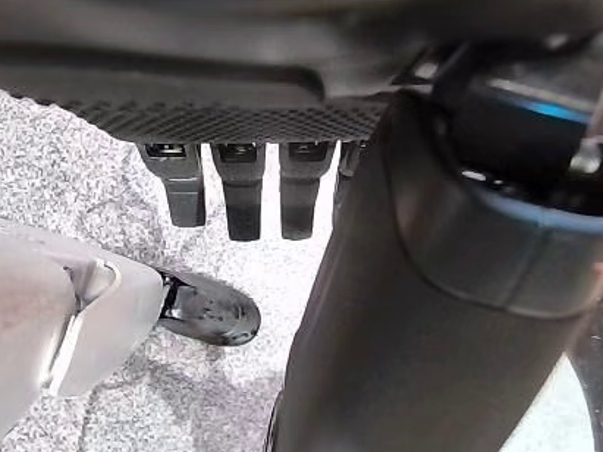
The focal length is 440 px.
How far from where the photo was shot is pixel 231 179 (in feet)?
0.550

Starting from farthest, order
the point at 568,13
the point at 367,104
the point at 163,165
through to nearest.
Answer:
the point at 163,165, the point at 367,104, the point at 568,13

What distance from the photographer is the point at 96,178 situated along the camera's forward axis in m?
0.503

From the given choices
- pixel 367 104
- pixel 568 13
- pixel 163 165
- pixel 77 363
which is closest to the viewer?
pixel 568 13

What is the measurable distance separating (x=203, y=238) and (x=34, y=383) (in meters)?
0.385

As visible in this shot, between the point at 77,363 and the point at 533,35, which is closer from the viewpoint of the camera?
the point at 533,35

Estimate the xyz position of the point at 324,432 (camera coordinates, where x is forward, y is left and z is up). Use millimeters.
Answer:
(69, -4, -33)

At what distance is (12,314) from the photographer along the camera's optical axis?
128 mm

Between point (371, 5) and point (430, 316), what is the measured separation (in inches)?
1.41

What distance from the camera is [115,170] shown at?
1.672 feet

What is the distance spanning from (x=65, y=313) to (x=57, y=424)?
37.8 centimetres

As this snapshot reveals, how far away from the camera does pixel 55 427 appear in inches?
17.54

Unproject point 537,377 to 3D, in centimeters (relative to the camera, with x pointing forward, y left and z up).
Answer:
(5.9, -3.1, -2.0)

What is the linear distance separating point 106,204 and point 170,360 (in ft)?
0.644

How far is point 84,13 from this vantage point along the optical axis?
4.9 centimetres

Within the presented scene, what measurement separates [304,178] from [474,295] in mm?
109

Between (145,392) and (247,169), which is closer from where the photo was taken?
(247,169)

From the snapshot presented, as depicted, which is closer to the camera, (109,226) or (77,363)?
(77,363)

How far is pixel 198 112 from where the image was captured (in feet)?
0.257

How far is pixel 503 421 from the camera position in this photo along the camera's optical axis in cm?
6.3

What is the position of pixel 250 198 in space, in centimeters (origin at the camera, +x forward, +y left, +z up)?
(18.1, 2.1, 1.1)

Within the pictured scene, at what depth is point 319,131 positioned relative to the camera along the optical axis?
0.307 feet

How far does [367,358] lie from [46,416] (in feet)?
1.685
